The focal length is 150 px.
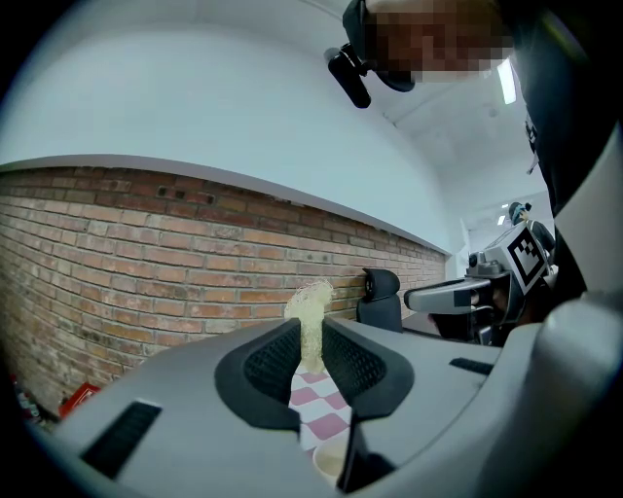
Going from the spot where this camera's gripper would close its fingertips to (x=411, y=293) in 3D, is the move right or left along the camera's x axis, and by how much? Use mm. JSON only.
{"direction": "right", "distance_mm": 110}

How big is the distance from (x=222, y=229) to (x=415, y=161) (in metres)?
2.196

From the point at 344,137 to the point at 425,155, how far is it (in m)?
2.356

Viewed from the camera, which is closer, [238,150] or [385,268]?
[238,150]

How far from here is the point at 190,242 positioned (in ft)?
1.503

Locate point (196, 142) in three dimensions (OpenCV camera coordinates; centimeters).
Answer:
(-40.4, -37.2, 36.8)

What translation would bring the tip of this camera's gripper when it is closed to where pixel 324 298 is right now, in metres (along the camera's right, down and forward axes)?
(0.003, -0.010, 0.016)

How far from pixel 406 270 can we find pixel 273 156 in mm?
1367

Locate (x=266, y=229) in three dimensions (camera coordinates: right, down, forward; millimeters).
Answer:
(-196, -85, 616)

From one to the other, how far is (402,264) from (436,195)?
1.630m

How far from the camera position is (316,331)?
10.9 cm

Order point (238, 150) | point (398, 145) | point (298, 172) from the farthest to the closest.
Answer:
point (398, 145), point (298, 172), point (238, 150)

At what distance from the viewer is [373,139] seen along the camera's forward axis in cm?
98.2

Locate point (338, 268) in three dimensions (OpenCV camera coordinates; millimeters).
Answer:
(145, 111, 791)

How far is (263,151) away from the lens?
0.496m

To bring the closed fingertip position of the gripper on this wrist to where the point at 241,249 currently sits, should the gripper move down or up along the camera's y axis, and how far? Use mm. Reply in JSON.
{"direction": "up", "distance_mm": 50}

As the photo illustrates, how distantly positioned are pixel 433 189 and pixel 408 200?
4.367ft

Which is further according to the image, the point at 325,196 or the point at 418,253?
the point at 418,253

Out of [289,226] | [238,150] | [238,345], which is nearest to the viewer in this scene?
[238,345]

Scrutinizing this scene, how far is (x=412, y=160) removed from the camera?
1.448 metres

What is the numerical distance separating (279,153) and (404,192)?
109.5 centimetres

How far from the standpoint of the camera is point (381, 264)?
3.304 ft

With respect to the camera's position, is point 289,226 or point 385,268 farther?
point 385,268

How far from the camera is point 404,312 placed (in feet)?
3.662

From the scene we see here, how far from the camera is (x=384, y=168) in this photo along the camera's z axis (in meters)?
0.967

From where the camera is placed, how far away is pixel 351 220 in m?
0.901

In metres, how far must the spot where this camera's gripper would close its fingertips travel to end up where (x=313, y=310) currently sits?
0.009
